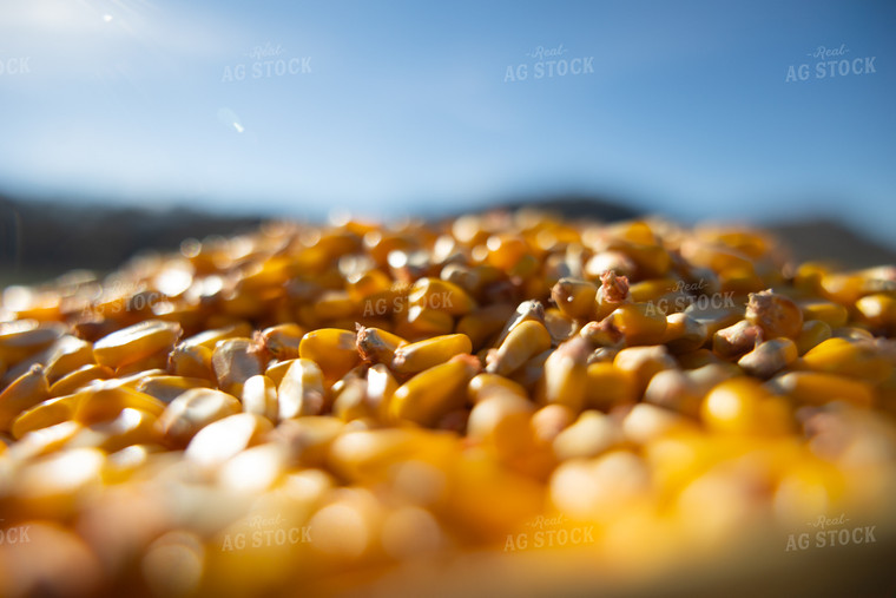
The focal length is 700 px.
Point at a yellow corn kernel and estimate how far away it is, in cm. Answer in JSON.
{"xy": [375, 452], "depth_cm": 6.5}
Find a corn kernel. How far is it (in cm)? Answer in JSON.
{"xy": [136, 342], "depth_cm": 9.8}
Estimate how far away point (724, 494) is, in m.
0.06
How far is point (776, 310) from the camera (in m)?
0.09
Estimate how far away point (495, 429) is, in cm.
6.9
